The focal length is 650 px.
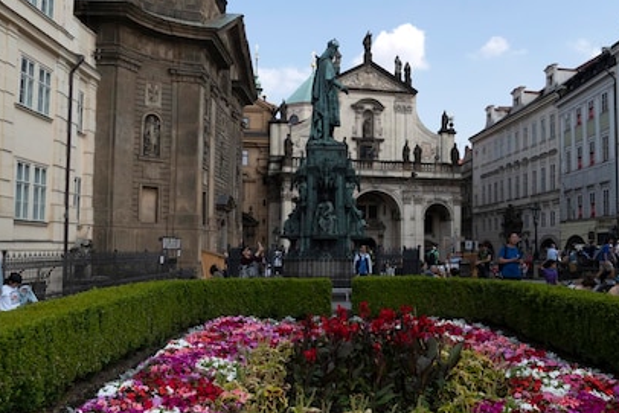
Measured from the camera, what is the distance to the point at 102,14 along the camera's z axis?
1098 inches

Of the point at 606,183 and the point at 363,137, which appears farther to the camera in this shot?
the point at 363,137

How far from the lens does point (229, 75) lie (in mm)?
41475

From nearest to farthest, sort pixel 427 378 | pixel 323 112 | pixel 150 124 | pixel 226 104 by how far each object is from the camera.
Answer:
1. pixel 427 378
2. pixel 323 112
3. pixel 150 124
4. pixel 226 104

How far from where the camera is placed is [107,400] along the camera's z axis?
7.47 m

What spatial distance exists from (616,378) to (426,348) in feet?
10.7

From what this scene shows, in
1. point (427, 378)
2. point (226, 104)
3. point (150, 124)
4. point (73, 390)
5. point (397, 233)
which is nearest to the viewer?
point (427, 378)

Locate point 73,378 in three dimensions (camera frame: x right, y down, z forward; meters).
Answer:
(-2.91, 2.14, 8.51)

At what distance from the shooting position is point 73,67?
82.5ft

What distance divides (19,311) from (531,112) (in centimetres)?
5727

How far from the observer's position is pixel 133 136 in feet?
95.0

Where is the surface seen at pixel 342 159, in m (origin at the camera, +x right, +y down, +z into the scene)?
(1.18, -1.68, 23.16)

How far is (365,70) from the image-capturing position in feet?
223

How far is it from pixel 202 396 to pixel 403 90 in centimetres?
6391

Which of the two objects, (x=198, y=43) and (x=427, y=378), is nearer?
(x=427, y=378)

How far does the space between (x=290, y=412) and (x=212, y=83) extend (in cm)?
2876

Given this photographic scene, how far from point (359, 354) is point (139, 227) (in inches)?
912

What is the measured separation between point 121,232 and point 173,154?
166 inches

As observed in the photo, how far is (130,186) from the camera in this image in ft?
94.1

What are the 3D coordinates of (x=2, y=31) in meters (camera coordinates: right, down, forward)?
(-8.74, -5.03, 19.60)

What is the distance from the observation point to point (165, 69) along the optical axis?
1196 inches

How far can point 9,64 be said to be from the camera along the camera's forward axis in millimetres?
20003
